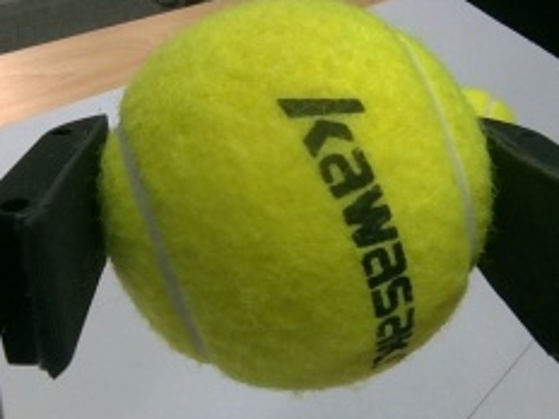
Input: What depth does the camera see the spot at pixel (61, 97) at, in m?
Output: 0.385
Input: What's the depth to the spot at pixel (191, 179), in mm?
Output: 61
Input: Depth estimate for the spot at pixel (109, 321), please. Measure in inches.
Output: 10.1
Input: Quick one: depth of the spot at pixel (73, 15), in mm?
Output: 1630
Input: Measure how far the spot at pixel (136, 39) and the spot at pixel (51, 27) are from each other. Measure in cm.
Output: 131.7
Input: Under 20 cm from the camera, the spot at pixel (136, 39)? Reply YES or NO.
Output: NO
